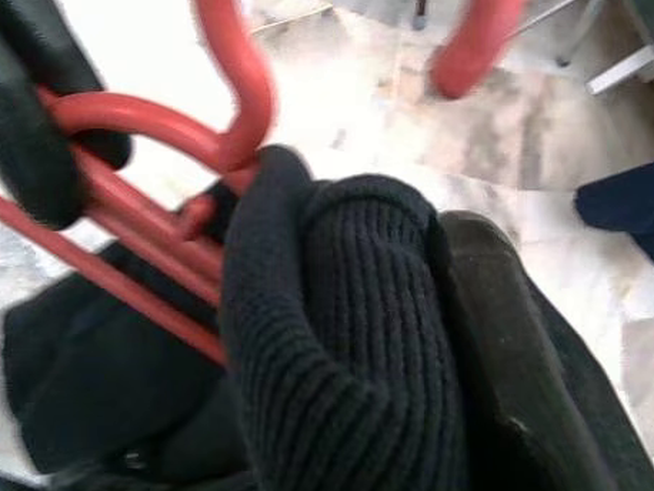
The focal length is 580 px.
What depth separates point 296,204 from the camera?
3.00 inches

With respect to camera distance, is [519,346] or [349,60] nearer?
[519,346]

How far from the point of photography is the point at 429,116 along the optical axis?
3.806 feet

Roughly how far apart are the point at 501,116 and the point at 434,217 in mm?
1268

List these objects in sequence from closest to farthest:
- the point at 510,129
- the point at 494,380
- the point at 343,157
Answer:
the point at 494,380 < the point at 343,157 < the point at 510,129

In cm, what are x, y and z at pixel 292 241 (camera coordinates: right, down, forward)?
(-0.4, 0.0, 6.9)

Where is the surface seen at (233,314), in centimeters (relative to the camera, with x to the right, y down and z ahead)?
(-1.0, 0.8, 6.3)

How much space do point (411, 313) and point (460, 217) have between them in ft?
0.077

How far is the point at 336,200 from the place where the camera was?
0.073m

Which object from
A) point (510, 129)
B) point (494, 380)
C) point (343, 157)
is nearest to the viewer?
point (494, 380)

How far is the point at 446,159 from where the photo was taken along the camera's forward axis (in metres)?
1.148

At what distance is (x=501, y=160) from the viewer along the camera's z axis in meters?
1.220

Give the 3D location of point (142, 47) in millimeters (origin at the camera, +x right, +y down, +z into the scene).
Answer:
(-298, -318, 940)

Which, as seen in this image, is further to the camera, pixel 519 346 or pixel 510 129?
pixel 510 129

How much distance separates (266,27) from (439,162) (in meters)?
0.409

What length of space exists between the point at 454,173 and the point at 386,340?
1125 mm

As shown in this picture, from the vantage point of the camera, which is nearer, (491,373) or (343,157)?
(491,373)

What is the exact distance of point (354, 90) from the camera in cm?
109.5

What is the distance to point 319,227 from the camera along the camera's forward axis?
0.071 metres

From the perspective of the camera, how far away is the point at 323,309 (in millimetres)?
63

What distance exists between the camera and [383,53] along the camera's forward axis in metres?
1.154
